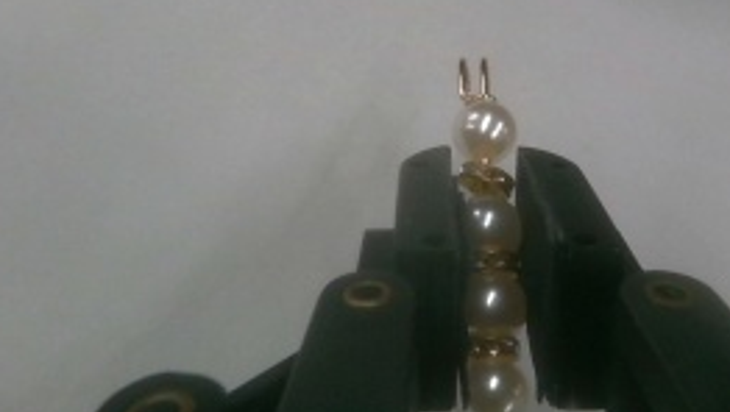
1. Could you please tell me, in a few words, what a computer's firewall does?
Filters network traffic for security
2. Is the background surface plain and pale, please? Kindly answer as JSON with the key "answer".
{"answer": "yes"}
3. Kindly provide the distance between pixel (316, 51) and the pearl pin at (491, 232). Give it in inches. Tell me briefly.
Pixel (316, 51) and the pearl pin at (491, 232) sit about 3.2 inches from each other.
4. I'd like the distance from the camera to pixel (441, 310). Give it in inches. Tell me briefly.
Along the camera's viewing axis, pixel (441, 310) is 3.0 inches out.
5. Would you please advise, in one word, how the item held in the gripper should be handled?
Gently
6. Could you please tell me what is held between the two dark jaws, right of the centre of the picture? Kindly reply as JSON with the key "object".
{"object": "a strand of pearl-like beads with gold-coloured spacers"}
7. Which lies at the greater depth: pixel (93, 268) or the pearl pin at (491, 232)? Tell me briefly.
As for pixel (93, 268) and the pearl pin at (491, 232), the farther away is pixel (93, 268).
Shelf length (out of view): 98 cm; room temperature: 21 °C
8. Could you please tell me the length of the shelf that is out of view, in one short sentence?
The shelf is 98 cm long.
